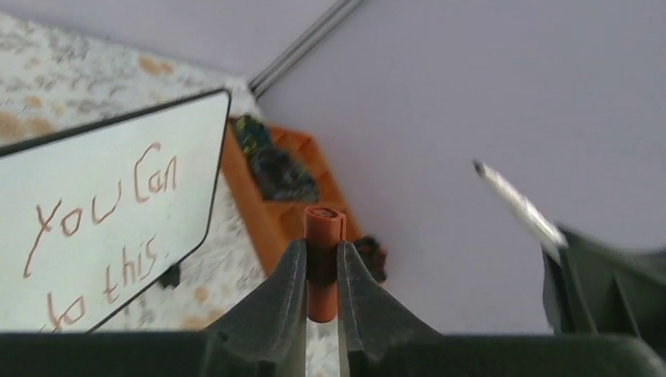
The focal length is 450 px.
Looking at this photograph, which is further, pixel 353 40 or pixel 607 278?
pixel 353 40

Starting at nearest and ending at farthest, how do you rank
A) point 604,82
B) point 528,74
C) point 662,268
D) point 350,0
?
1. point 662,268
2. point 604,82
3. point 528,74
4. point 350,0

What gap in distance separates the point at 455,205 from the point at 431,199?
0.045m

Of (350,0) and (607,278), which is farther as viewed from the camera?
(350,0)

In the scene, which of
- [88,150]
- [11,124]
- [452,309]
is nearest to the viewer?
[88,150]

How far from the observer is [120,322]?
461mm

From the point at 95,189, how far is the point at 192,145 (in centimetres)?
12.8

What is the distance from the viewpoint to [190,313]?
53.4 cm

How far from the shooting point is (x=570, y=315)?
242 mm

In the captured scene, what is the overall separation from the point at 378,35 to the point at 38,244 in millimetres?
723

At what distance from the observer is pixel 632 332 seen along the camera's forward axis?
23.0 cm

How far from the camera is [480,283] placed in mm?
789

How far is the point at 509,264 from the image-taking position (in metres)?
0.766

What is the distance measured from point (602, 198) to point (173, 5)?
0.738 metres

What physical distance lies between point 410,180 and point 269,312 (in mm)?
780

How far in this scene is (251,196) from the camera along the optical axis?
693 millimetres

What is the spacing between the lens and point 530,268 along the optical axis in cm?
74.9

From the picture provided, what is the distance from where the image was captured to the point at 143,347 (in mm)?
33

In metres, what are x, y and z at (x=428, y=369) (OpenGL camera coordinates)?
(0.007, -0.013, -0.032)

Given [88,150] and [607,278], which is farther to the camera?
[88,150]

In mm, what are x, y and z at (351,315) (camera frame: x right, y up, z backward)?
(4, -24, -85)

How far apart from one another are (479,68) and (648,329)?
2.054ft

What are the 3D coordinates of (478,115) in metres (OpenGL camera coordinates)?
(0.256, 0.129, -0.787)
